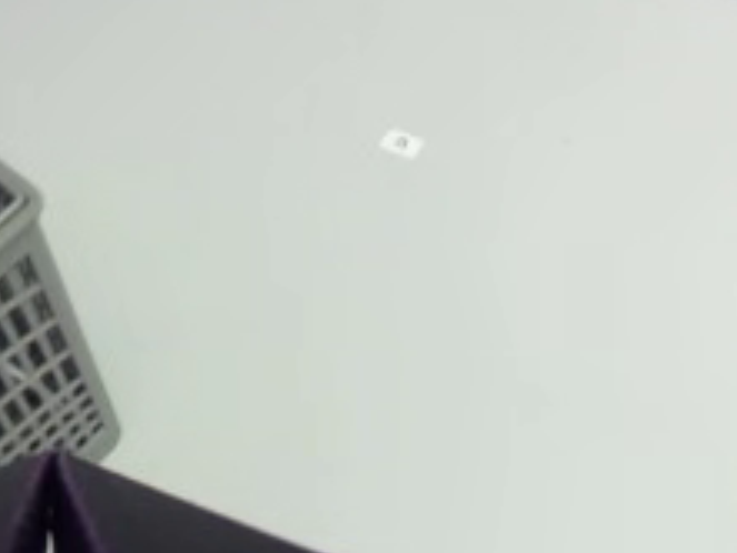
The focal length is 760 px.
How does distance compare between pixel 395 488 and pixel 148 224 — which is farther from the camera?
pixel 148 224

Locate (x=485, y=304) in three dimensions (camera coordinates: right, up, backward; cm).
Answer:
(4.7, -1.1, -29.9)

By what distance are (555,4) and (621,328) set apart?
0.748 ft

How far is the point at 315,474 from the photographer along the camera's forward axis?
0.824 ft

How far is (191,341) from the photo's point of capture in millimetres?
281

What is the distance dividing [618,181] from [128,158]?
23.4cm

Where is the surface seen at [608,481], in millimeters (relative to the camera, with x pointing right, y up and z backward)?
(90, -69, -255)

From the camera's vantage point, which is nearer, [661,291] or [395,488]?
[395,488]

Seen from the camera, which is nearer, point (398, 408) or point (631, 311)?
point (398, 408)

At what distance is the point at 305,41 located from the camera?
15.89 inches

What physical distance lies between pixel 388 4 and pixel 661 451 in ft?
0.94

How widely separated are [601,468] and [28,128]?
0.31 meters

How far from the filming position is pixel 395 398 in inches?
10.69

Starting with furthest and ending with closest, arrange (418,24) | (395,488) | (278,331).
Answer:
(418,24) → (278,331) → (395,488)

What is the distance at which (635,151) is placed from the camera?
0.36 metres

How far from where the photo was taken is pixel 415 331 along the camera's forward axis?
11.39 inches

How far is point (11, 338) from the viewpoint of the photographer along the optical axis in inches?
6.85

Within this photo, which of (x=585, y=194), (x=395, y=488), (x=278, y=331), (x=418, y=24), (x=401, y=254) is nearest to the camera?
(x=395, y=488)

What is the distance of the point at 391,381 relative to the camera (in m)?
0.28

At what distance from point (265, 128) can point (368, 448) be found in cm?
17.0

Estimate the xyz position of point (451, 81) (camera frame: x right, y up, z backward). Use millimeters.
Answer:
(47, 97, -384)

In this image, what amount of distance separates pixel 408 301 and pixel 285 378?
0.06 m

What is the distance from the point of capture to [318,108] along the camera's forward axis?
0.37 meters
